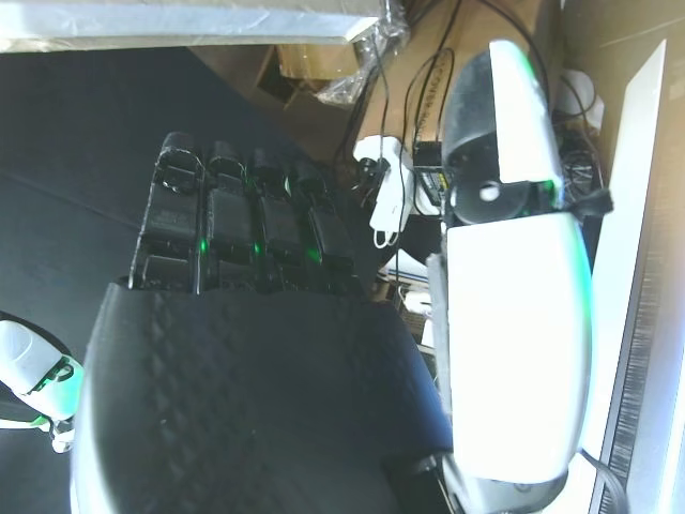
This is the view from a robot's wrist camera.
Q: i need the depth for pixel (391, 180)
Use centimetres.
A: 71.9
Q: How far from the camera would you say pixel (621, 420) is in centimetres?
A: 48.5
Q: How far apart are pixel (423, 72) and pixel (416, 44) in real space, point to point in centimetres?
A: 8.1
Q: What is the distance between the camera and pixel (423, 72) in centimetres?
A: 65.9
Q: Is pixel (416, 44) more distant from the camera than 50 cm? Return a boolean.
A: True
Q: How far off is pixel (612, 374) from pixel (621, 420) in centimetres?
A: 6.4
Q: Which sits in front relative to the camera, pixel (612, 374) or pixel (635, 99)?
A: pixel (612, 374)
